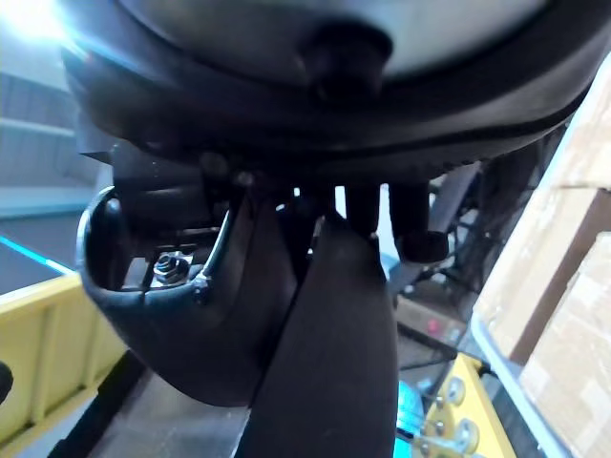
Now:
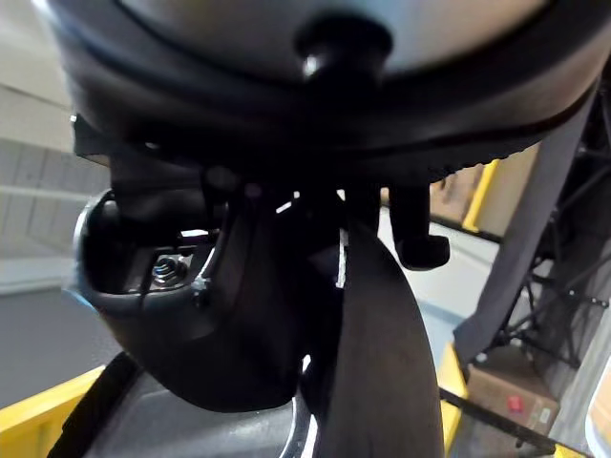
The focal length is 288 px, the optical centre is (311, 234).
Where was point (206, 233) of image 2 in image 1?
moved
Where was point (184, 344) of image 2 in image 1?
on the gripper
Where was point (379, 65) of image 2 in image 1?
on the gripper
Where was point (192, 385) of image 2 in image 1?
on the gripper
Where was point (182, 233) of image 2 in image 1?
moved
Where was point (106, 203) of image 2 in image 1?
on the gripper
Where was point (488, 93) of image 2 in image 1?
on the gripper
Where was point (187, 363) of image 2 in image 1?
on the gripper
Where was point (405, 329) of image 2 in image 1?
on the gripper
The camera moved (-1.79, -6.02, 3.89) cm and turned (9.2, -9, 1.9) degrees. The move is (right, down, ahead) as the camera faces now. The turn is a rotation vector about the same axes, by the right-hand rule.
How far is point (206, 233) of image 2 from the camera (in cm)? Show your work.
Same point in image 1: it moved, so can't triangulate
Depth by eye ≈ 6.3 cm
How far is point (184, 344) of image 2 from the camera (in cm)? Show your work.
Same point in image 1: it moves with the camera, so can't triangulate
Depth by eye ≈ 5.8 cm
